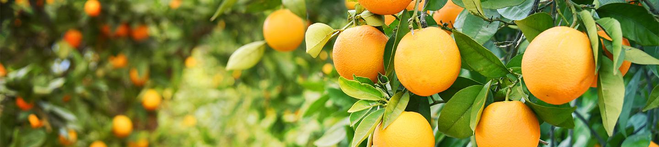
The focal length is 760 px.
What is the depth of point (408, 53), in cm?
79.9
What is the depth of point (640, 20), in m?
0.810
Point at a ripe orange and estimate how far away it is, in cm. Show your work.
Pixel: (559, 65)
Endpoints: (544, 101), (573, 28)
Apparent span = sqrt((573 - 544)**2 + (101 - 28)**2) = 79 px
Real span ~ 7.6 cm
Depth = focal length * real span / apparent span = 760 * 7.6 / 79 = 73.1 cm
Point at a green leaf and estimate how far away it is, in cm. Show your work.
Pixel: (609, 94)
Endpoints: (607, 58), (610, 136)
Apparent span = sqrt((610 - 607)**2 + (136 - 58)**2) = 78 px
Real span ~ 7.5 cm
Depth = focal length * real span / apparent span = 760 * 7.5 / 78 = 73.1 cm
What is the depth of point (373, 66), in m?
0.876
